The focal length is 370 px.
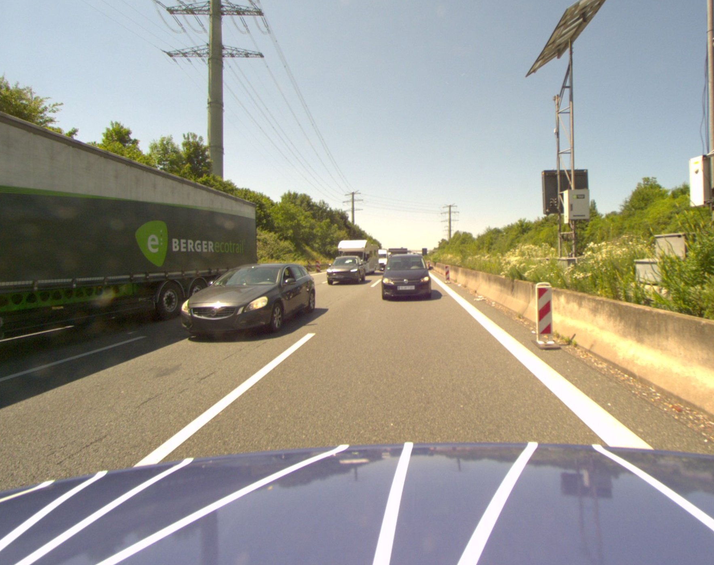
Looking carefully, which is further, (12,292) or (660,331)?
(12,292)

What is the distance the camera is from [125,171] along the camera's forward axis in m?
8.94

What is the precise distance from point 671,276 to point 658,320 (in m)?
0.54

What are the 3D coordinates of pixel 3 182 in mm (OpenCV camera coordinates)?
(-5407, -1582, 6521)

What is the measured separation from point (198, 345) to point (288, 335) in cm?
170

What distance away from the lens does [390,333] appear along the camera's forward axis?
8.10m

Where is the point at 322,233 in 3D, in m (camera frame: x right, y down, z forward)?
(-6.40, -10.33, 78.25)

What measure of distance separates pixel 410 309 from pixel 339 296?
5574 millimetres

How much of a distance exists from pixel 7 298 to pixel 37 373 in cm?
126

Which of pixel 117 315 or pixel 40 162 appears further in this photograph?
pixel 117 315

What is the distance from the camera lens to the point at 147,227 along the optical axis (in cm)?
966

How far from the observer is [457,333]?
7.68 m

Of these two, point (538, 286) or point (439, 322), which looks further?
point (439, 322)

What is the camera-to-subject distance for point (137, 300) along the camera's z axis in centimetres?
1020

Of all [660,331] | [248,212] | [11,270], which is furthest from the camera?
[248,212]

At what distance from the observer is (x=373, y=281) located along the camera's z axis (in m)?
24.1

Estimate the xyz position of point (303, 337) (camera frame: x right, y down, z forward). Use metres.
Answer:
(-1.05, 1.14, 8.12)

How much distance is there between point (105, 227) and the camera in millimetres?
8430

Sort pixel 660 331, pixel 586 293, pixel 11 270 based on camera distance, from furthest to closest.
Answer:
1. pixel 11 270
2. pixel 586 293
3. pixel 660 331

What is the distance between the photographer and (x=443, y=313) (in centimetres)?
1030

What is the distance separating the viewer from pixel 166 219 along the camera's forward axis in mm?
10390

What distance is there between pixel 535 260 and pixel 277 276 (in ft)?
24.0

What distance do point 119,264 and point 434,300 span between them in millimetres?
9044
